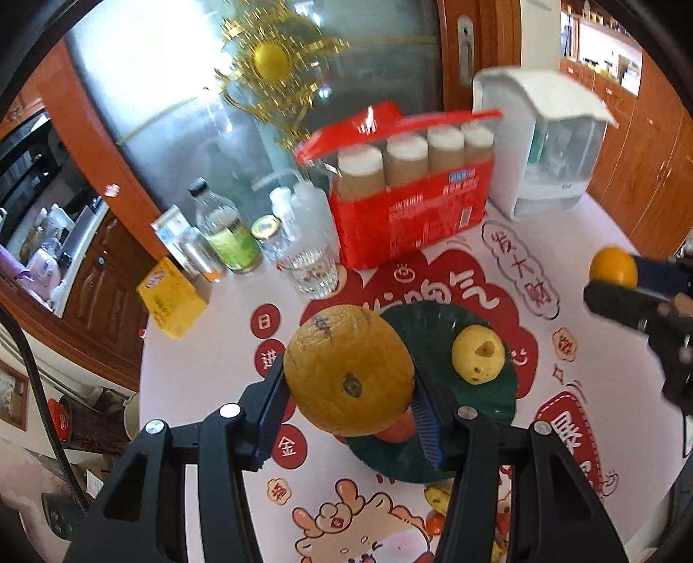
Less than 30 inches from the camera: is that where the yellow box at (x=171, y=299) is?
Yes.
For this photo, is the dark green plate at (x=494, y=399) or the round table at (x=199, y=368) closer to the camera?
dark green plate
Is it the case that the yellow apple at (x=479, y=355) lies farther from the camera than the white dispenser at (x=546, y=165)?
No.
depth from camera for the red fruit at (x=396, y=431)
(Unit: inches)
10.0
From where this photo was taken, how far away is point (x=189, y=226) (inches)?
17.4
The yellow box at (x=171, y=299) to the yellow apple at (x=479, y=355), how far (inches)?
20.0
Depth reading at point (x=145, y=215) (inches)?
15.8
